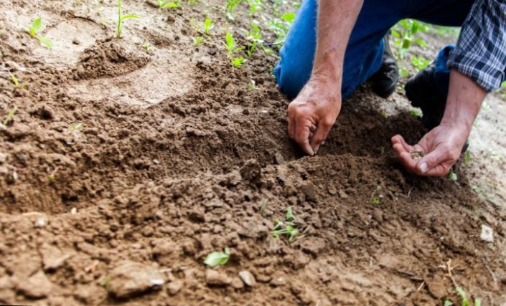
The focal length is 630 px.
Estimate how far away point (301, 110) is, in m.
1.138
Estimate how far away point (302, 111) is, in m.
1.136
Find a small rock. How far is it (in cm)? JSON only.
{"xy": [133, 279], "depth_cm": 87.3}
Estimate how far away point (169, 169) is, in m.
1.060
